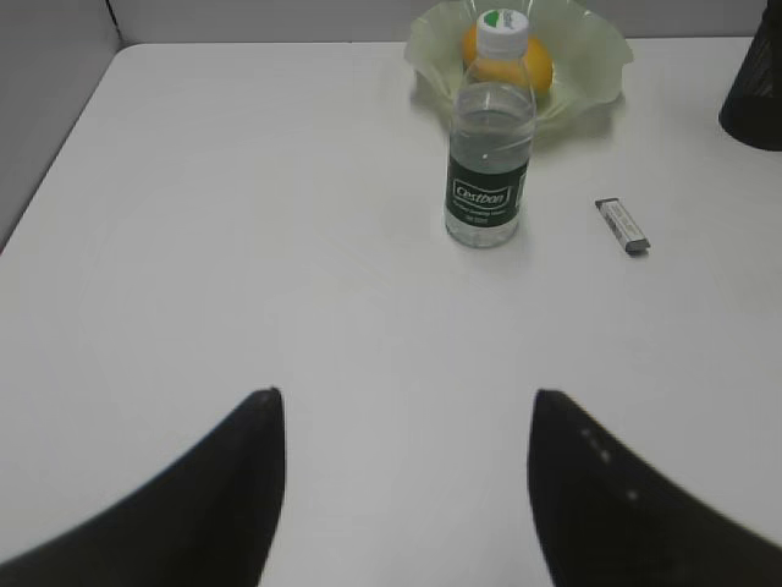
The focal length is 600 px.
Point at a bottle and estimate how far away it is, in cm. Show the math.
Position in the image: (493, 125)
Edge pixels: (452, 122), (532, 135)
Apparent size = sqrt((532 - 452)^2 + (135 - 122)^2) = 81 px
Physical size: about 5.4 cm
Depth = focal length * physical size / apparent size = 600 * 5.4 / 81 = 40.0 cm
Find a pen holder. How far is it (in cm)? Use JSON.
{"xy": [750, 116], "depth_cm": 54.5}
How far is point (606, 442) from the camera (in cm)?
9.5
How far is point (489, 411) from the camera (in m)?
0.382
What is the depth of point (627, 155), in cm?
55.0
